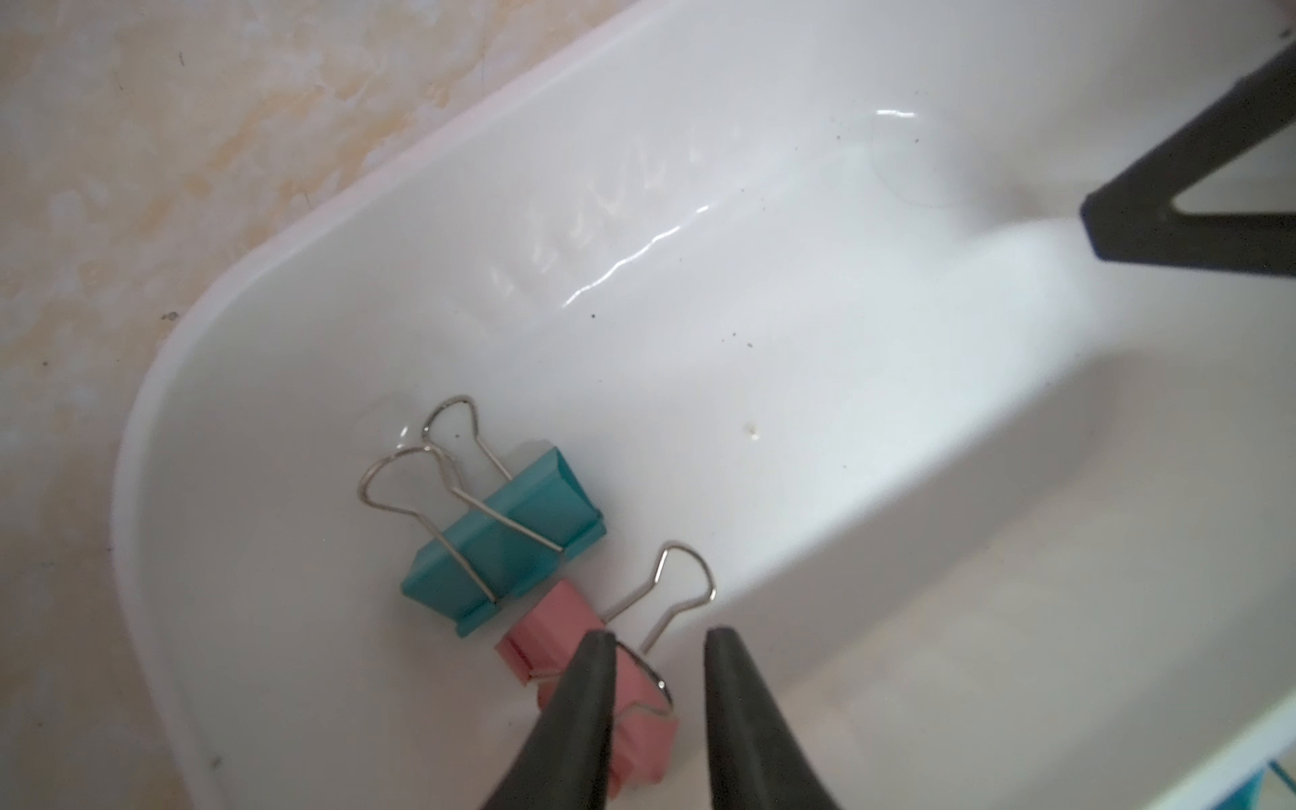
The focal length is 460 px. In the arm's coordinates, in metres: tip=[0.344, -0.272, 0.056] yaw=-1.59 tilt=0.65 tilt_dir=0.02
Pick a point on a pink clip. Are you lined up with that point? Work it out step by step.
Pink clip: at (553, 631)
Spot straight below the gripper: (658, 606)
Error right in the picture ~ -0.029 m
Error up in the picture ~ -0.004 m
Picture right, in the arm's axes = (cos(yaw), sin(yaw)) = (cos(-1.59), sin(-1.59)) = (-0.019, -1.000)
Picture up, in the arm's axes = (-sin(yaw), cos(yaw)) = (1.000, -0.019)
Move = error right * picture right + error up * picture up = -0.029 * (-0.019, -1.000) + (-0.004) * (1.000, -0.019) = (-0.003, 0.029) m
New position = tip + move = (0.344, -0.272) + (-0.003, 0.029) = (0.341, -0.243) m
Length of the move = sqrt((-0.003)**2 + 0.029**2) = 0.029 m
Lined up (within 0.02 m)? 0.029 >= 0.02, so no
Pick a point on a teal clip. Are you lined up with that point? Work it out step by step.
Teal clip: at (511, 540)
Spot straight below the gripper: (658, 606)
Error right in the picture ~ -0.042 m
Error up in the picture ~ 0.019 m
Picture right, in the arm's axes = (cos(yaw), sin(yaw)) = (cos(-1.59), sin(-1.59)) = (-0.019, -1.000)
Picture up, in the arm's axes = (-sin(yaw), cos(yaw)) = (1.000, -0.019)
Move = error right * picture right + error up * picture up = -0.042 * (-0.019, -1.000) + 0.019 * (1.000, -0.019) = (0.020, 0.042) m
New position = tip + move = (0.344, -0.272) + (0.020, 0.042) = (0.364, -0.230) m
Length of the move = sqrt(0.020**2 + 0.042**2) = 0.047 m
Lined up (within 0.02 m)? 0.047 >= 0.02, so no
